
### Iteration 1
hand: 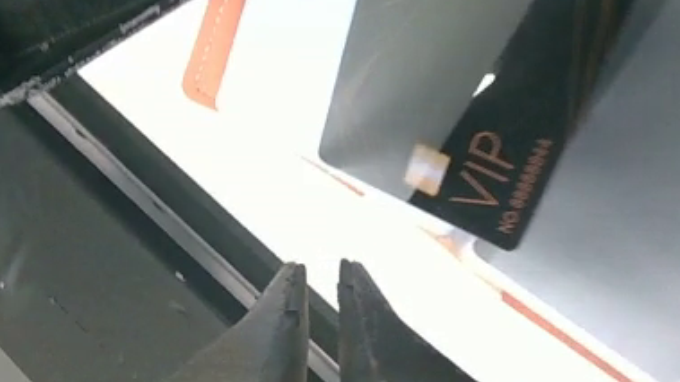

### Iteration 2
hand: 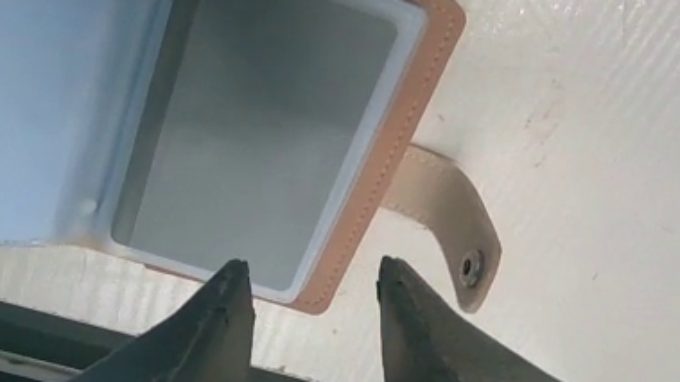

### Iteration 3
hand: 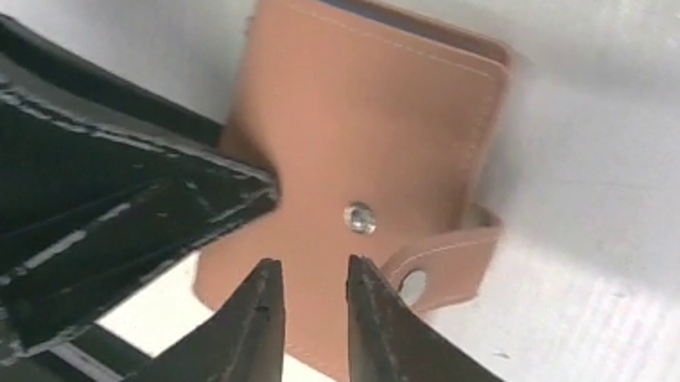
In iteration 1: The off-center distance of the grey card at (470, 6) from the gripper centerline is 0.03 meters to the right.
